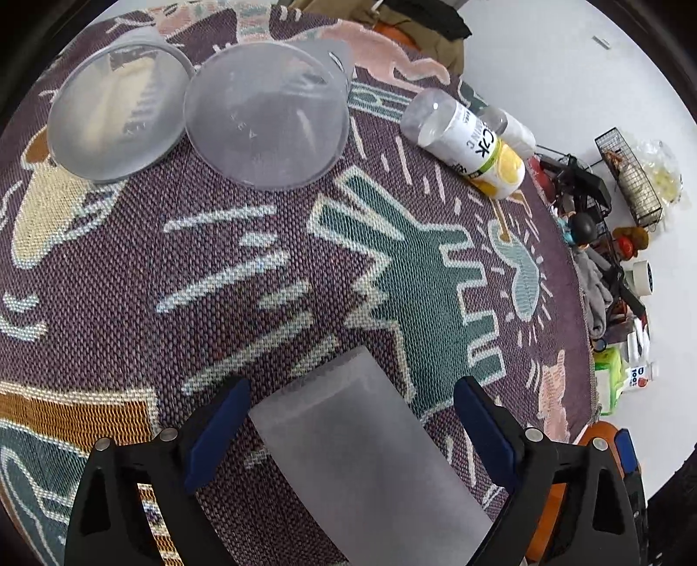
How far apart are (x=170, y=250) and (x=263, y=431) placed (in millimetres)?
98

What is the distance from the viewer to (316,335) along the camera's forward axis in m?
0.136

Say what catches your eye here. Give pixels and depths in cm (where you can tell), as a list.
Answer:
- purple woven cloth [217, 278]: 11.9 cm
- yellow lemon label [479, 147]: 19.4 cm
- small clear cup [514, 129]
- frosted translucent cup [370, 461]

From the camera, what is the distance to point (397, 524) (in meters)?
0.091

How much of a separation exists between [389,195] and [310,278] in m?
0.093

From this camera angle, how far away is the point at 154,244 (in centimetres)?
10.7

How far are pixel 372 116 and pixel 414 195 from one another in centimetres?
9.5

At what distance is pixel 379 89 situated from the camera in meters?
0.233

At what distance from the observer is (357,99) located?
0.679ft

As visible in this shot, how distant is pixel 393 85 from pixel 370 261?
0.871ft

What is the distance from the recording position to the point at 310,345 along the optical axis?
133mm

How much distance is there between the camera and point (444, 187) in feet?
0.735

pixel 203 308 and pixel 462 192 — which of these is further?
pixel 462 192

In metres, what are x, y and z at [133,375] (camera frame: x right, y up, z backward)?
(-0.099, -0.033, -0.089)

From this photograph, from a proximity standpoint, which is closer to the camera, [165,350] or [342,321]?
[165,350]

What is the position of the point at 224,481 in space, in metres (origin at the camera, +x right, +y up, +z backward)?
(-0.060, -0.084, -0.095)

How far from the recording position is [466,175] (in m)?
0.229

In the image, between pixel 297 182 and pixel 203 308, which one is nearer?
pixel 203 308
